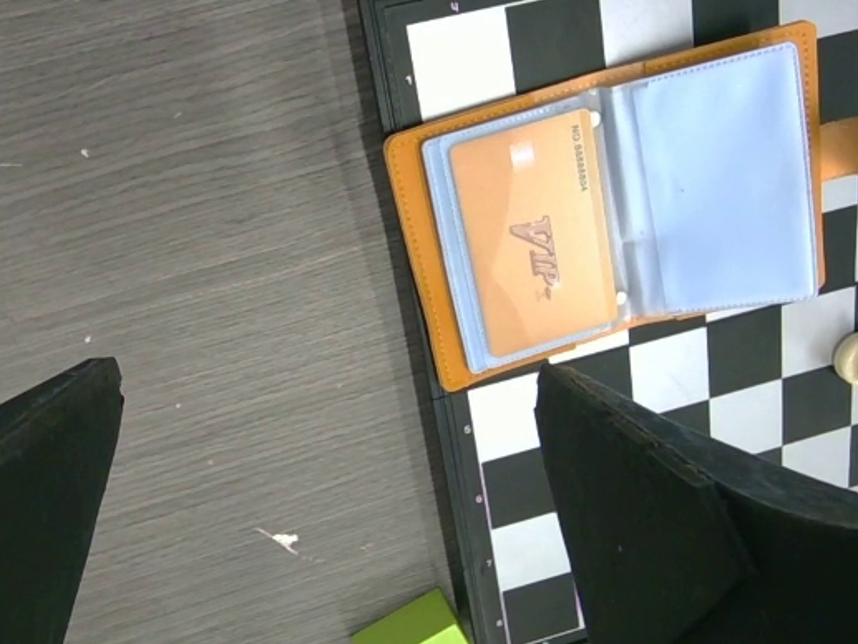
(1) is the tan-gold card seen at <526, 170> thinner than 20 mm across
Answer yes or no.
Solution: No.
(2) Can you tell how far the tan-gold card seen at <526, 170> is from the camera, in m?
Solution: 0.261 m.
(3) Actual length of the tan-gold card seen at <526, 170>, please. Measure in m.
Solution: 0.084 m.
